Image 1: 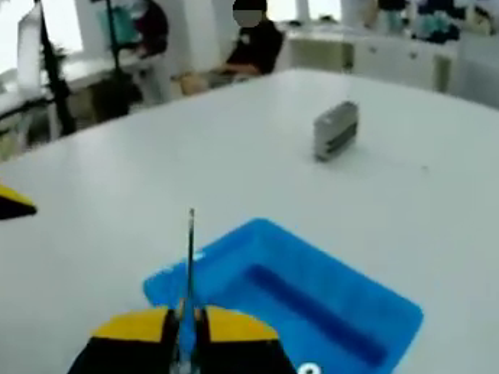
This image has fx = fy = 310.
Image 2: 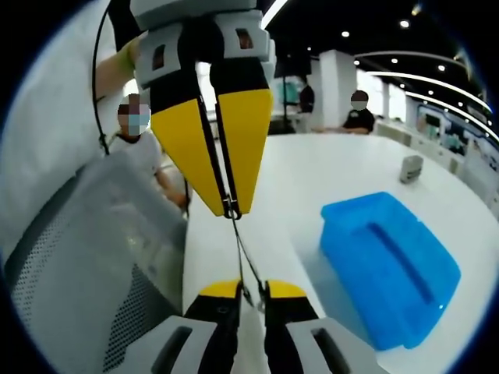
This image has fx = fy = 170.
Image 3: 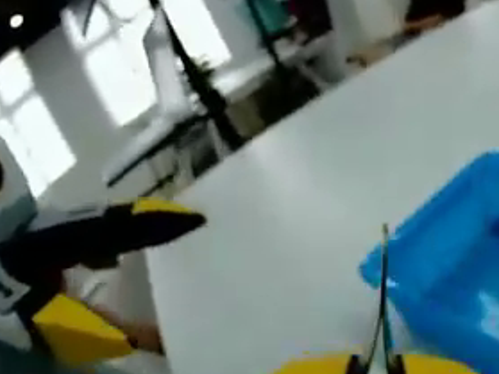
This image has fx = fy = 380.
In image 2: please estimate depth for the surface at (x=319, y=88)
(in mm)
The range from the camera to the surface at (x=319, y=88) is 3282 millimeters.

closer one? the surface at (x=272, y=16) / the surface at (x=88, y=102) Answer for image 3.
Looking at the surface at (x=272, y=16) and the surface at (x=88, y=102), the camera sits closer to the surface at (x=272, y=16).

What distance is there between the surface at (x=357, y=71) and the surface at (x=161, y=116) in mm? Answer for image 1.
The distance separating the surface at (x=357, y=71) and the surface at (x=161, y=116) is roughly 2237 millimeters.

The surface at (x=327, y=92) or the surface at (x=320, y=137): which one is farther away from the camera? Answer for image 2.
Looking at the surface at (x=327, y=92) and the surface at (x=320, y=137), the one further back is the surface at (x=327, y=92).

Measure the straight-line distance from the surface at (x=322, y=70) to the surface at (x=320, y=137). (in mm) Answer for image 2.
The surface at (x=320, y=137) lies at a distance from the surface at (x=322, y=70) of about 3641 millimeters.

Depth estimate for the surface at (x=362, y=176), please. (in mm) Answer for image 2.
The distance between the camera and the surface at (x=362, y=176) comes out to 326 millimeters.

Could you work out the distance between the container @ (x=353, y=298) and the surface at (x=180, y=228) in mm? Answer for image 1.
The distance from the container @ (x=353, y=298) to the surface at (x=180, y=228) is 209 millimeters.

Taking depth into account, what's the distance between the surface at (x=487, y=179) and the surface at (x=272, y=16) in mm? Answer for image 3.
The vector from the surface at (x=487, y=179) to the surface at (x=272, y=16) has a length of 1733 millimeters.

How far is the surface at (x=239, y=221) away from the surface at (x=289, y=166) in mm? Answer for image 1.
Between the surface at (x=239, y=221) and the surface at (x=289, y=166), the distance is 148 millimeters.

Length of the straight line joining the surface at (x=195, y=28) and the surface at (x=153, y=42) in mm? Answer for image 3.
The surface at (x=153, y=42) lies at a distance from the surface at (x=195, y=28) of about 3252 millimeters.

